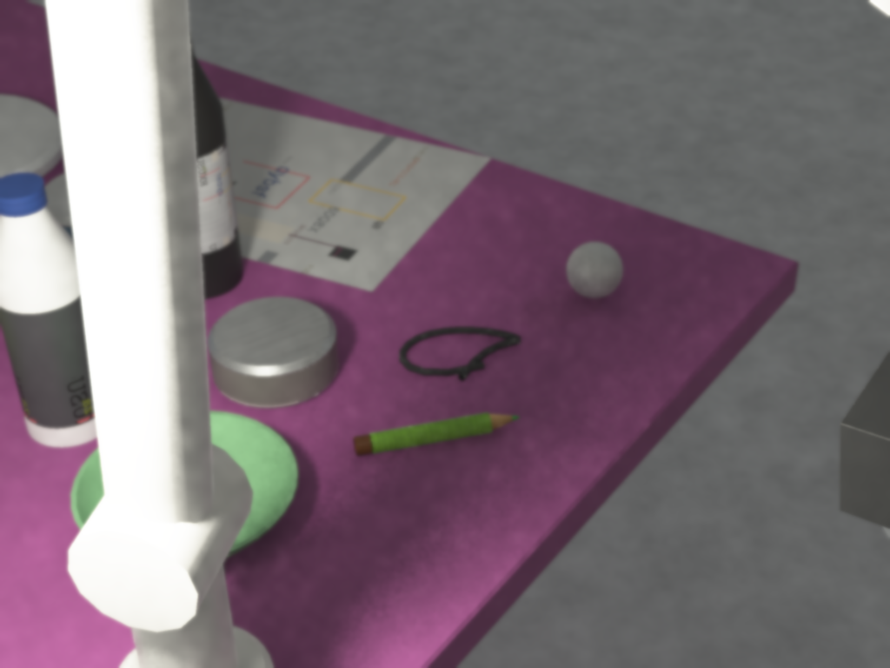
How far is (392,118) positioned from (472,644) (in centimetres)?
213.5

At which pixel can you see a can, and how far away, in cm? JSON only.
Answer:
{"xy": [273, 352], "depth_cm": 93.6}

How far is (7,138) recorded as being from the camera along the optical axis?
1.207 metres

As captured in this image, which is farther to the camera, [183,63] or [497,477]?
[497,477]

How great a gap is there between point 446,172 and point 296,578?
1.502 feet

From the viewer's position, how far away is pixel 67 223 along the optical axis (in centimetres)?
93.2

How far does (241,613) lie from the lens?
0.803 m

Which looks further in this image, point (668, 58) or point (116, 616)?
point (668, 58)

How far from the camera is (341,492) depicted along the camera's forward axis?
0.880m

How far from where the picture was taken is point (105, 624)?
0.799m

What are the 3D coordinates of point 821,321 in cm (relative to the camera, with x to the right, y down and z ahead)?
(59.8, -2.0, 229.1)

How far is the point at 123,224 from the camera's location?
52.9cm

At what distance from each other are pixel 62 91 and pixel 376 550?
40.5 cm

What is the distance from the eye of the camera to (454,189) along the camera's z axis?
3.809ft

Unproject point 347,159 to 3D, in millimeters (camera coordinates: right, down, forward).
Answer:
(-82, -145, 1203)

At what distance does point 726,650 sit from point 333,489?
101.2 cm

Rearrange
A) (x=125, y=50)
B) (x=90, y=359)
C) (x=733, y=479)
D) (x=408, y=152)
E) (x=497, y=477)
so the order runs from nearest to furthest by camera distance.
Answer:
1. (x=125, y=50)
2. (x=90, y=359)
3. (x=497, y=477)
4. (x=408, y=152)
5. (x=733, y=479)

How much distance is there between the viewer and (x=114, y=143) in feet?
1.667
